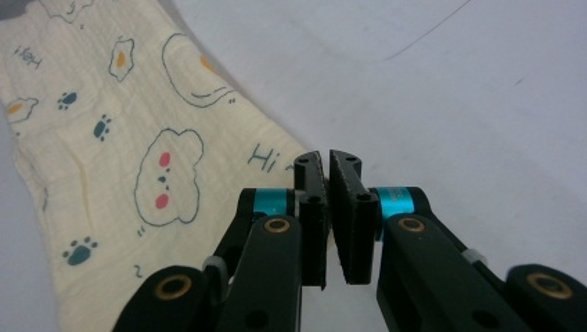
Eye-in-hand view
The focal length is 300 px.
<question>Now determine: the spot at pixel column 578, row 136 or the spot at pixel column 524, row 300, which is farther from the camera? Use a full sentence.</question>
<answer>Of the spot at pixel column 578, row 136 and the spot at pixel column 524, row 300, the one with the larger depth is the spot at pixel column 578, row 136.</answer>
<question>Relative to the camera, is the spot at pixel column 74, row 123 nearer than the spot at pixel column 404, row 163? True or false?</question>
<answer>false</answer>
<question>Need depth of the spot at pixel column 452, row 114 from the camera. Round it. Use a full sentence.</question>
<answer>The z-distance from the camera to the spot at pixel column 452, row 114 is 6 in.</answer>
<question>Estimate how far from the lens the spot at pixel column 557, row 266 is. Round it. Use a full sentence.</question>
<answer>The z-distance from the camera to the spot at pixel column 557, row 266 is 5 in.</answer>
